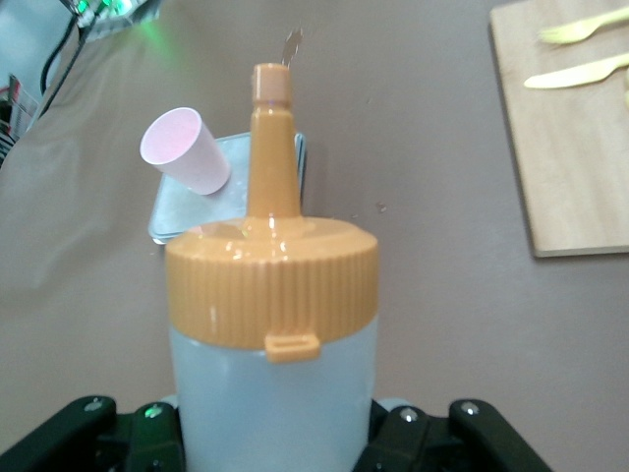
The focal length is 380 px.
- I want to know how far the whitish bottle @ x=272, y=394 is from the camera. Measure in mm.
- 80 mm from the camera.
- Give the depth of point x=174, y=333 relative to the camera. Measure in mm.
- It's about 90 mm away.
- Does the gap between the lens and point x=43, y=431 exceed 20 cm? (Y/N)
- N
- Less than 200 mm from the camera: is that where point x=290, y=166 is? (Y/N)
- Y
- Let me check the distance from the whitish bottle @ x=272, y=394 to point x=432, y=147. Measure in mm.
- Somewhere around 405 mm.
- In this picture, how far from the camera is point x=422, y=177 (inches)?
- About 16.7 in from the camera.
